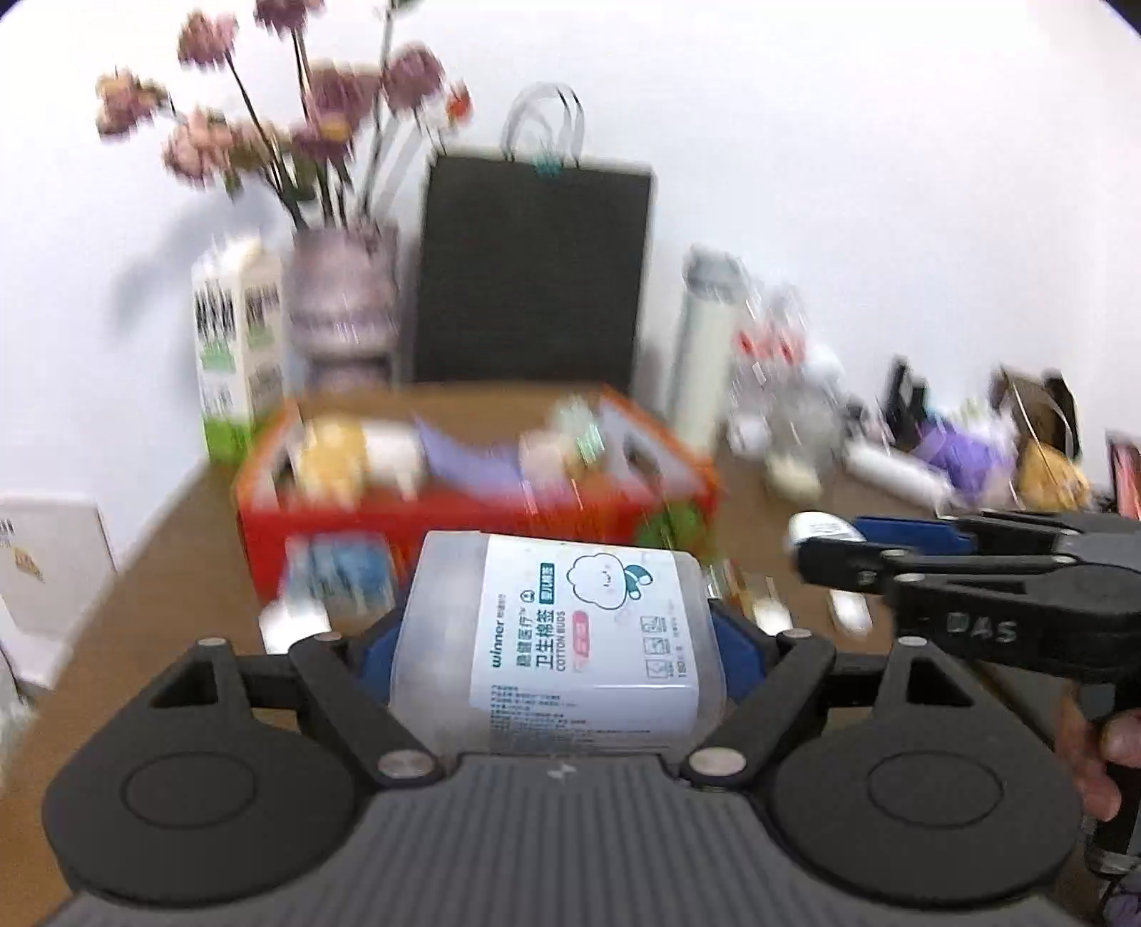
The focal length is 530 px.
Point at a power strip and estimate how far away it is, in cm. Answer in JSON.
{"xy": [899, 478], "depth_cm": 58.2}
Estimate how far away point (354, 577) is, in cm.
29.1
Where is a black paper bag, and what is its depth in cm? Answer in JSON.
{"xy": [532, 272], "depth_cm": 55.6}
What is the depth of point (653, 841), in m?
0.046
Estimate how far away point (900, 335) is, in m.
0.811
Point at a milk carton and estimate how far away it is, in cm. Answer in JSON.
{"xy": [236, 357], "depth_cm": 43.1}
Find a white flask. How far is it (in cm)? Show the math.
Position in the image: (703, 357)
Opposite edges: (676, 349), (735, 356)
Apparent span = √((735 − 676)² + (356 − 349)²) = 59 px
True span ≈ 6.9 cm
Depth = focal length × true span ÷ apparent span = 530 × 6.9 ÷ 59 = 62.0 cm
